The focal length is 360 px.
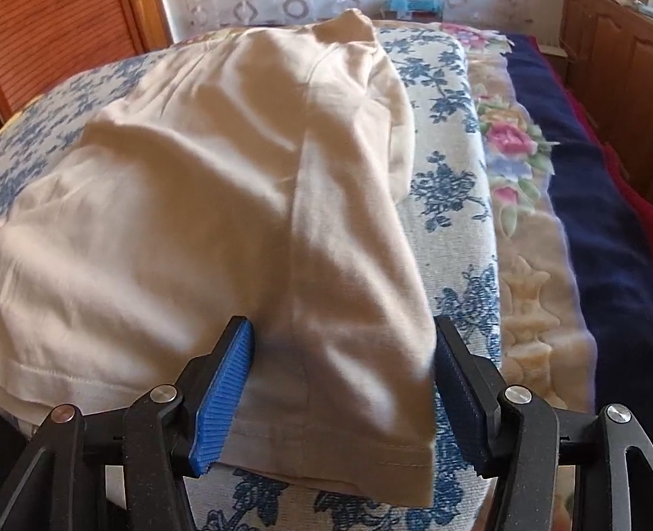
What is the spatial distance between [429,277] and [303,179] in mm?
64

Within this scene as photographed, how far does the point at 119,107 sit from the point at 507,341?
1.504ft

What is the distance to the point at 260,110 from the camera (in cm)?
17.2

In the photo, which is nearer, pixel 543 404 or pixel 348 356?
pixel 543 404

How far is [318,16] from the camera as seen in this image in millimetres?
1744

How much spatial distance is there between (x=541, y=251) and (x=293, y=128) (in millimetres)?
435

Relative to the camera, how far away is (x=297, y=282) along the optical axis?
0.355 feet

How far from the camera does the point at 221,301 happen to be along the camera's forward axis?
12.4cm

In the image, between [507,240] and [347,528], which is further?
[507,240]

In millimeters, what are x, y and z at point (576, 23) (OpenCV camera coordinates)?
(1294, -1213, 1230)

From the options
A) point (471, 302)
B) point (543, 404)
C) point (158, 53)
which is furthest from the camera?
point (158, 53)

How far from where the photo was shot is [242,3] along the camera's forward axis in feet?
5.689

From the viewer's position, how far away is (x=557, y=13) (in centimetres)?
135.6

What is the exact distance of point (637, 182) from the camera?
966mm

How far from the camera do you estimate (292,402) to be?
106mm

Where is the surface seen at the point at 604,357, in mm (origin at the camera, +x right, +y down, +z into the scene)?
(326, 118, 328)

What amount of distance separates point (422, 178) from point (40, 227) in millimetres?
207

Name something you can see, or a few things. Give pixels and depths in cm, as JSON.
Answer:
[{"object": "shirt", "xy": [230, 205], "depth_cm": 13.6}, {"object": "dark blue blanket", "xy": [596, 205], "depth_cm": 48.0}, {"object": "floral blanket", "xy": [519, 193], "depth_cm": 52.9}]
